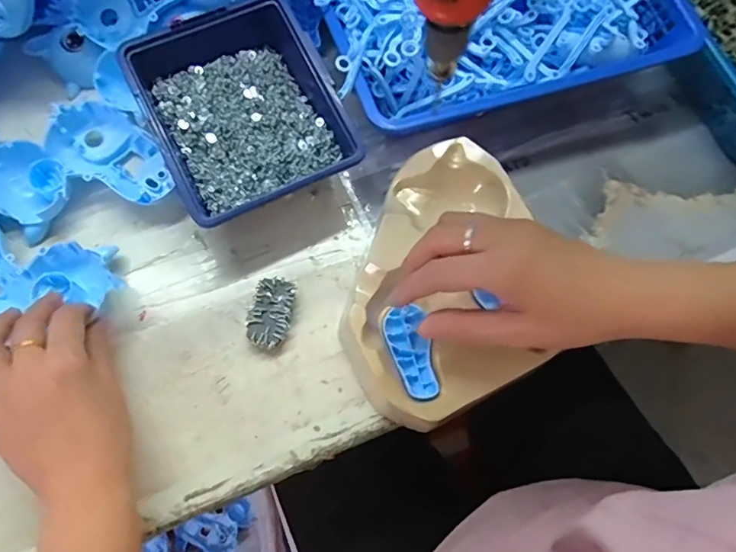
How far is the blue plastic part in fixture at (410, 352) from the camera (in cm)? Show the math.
Opposite edges: (401, 306), (419, 401)
Physical size ≈ 7.0 cm
Size in the image = √((419 − 401)² + (401 − 306)²) = 97 px
Focal length ≈ 490 px
Depth = focal length × physical size ÷ size in the image = 490 × 7.0 ÷ 97 = 35.4 cm
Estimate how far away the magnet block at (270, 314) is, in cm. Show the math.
Opposite edges: (281, 277), (262, 351)
Physical size ≈ 5.9 cm
Size in the image = √((281 − 262)² + (351 − 277)²) = 76 px
Depth = focal length × physical size ÷ size in the image = 490 × 5.9 ÷ 76 = 38.0 cm
